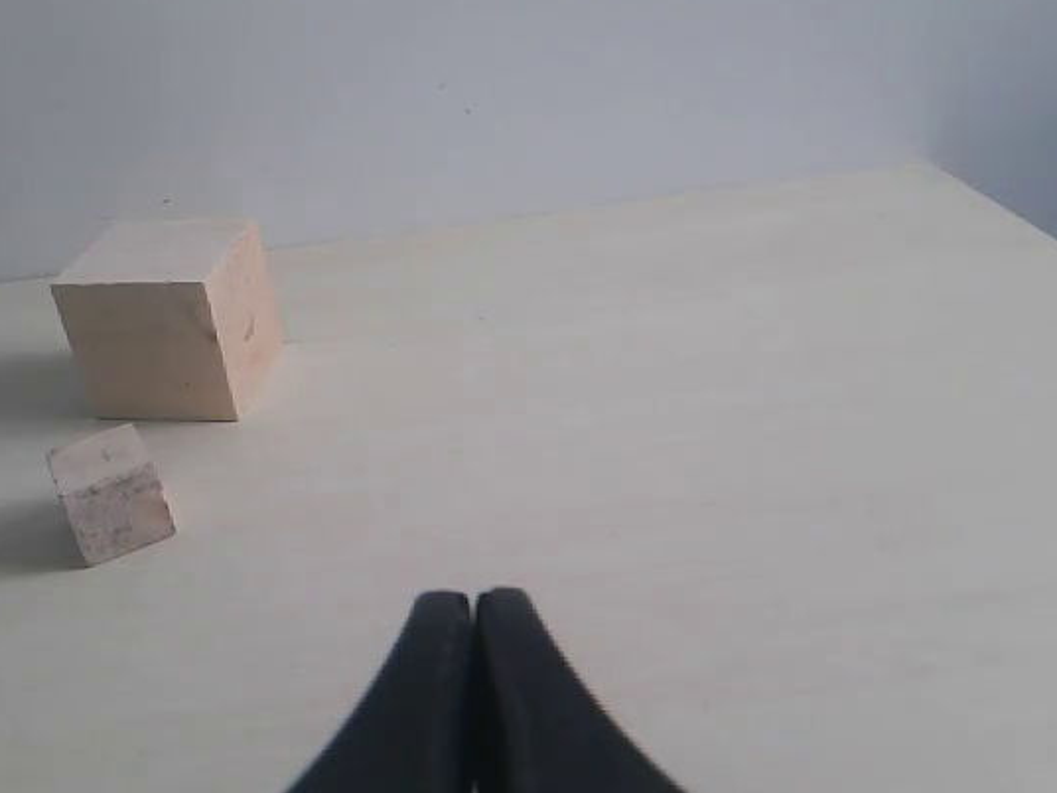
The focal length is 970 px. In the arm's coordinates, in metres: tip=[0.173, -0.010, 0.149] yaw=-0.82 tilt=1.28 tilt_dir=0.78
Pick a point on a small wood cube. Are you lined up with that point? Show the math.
Small wood cube: pixel (111, 494)
Going straight down, the gripper lands: below the image
Error right in the image ≈ -0.151 m
Error up in the image ≈ 0.212 m
Image right, in the arm's axes = (cos(yaw), sin(yaw)) = (cos(-0.82), sin(-0.82)) = (0.682, -0.731)
Image up, in the arm's axes = (-sin(yaw), cos(yaw)) = (0.731, 0.682)
Move = error right × image right + error up × image up = -0.151 × (0.682, -0.731) + 0.212 × (0.731, 0.682) = (0.052, 0.255) m
Goal = tip + move = (0.173, -0.010) + (0.052, 0.255) = (0.225, 0.245) m
Distance to move = √(0.052² + 0.255²) = 0.260 m
Lined up (within 0.02 m)? 0.260 ≥ 0.02, so no
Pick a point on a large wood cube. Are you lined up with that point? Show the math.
Large wood cube: pixel (168, 322)
Going straight down, the gripper lands: below the image
Error right in the image ≈ -0.146 m
Error up in the image ≈ 0.308 m
Image right, in the arm's axes = (cos(yaw), sin(yaw)) = (cos(-0.82), sin(-0.82)) = (0.682, -0.731)
Image up, in the arm's axes = (-sin(yaw), cos(yaw)) = (0.731, 0.682)
Move = error right × image right + error up × image up = -0.146 × (0.682, -0.731) + 0.308 × (0.731, 0.682) = (0.126, 0.317) m
Goal = tip + move = (0.173, -0.010) + (0.126, 0.317) = (0.299, 0.307) m
Distance to move = √(0.126² + 0.317²) = 0.341 m
Lined up (within 0.02 m)? 0.341 ≥ 0.02, so no
